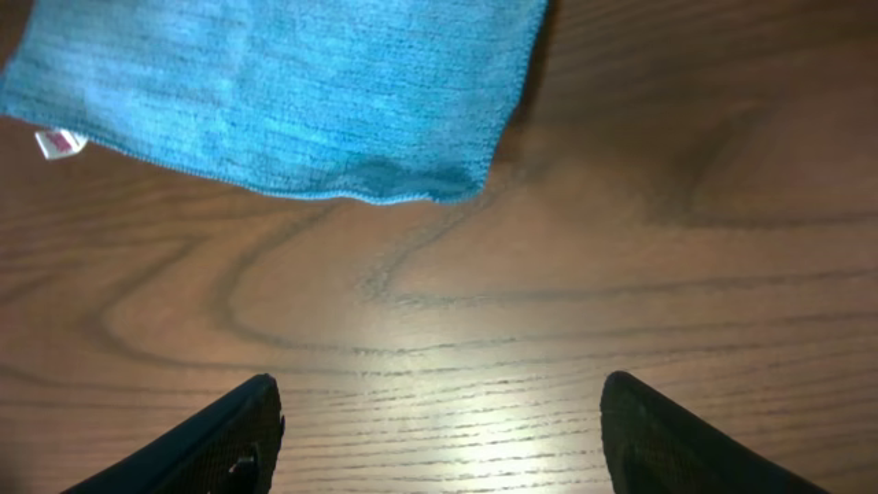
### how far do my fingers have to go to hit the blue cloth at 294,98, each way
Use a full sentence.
Along the gripper's own axes, the blue cloth at 294,98 is offset from the fingertips by 71 mm left, 46 mm up and 160 mm forward.

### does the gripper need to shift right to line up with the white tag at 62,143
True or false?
False.

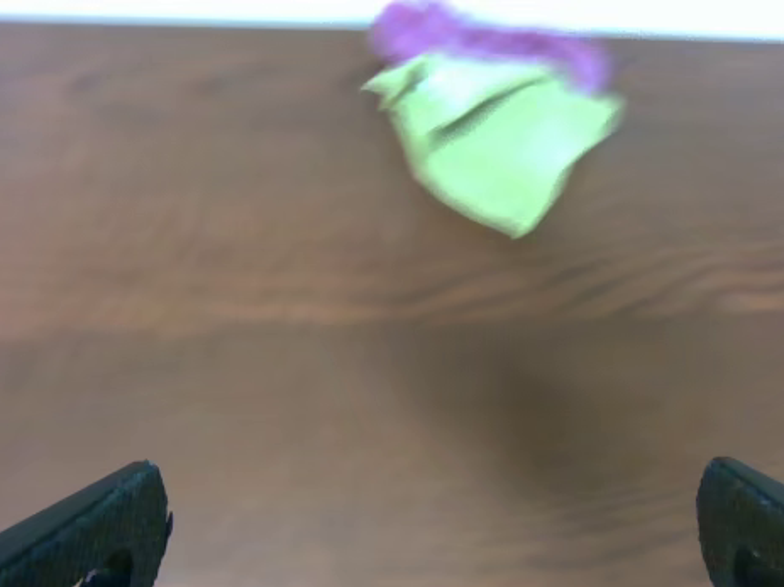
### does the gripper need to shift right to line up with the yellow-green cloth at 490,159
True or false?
True.

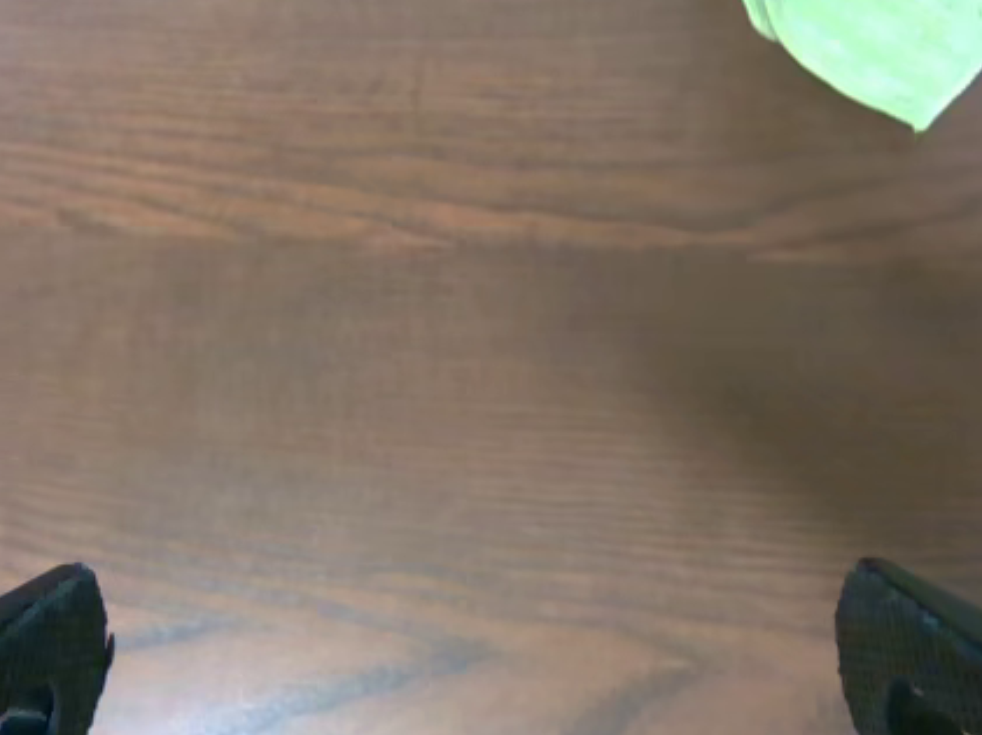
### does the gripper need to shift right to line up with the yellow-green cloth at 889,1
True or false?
True.

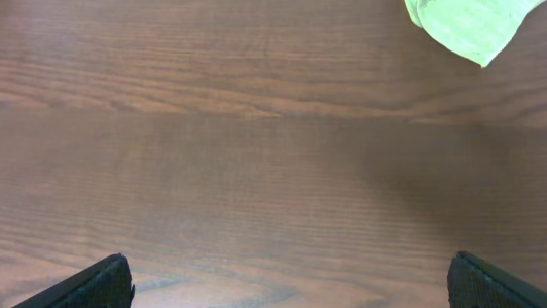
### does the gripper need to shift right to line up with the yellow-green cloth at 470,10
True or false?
True.

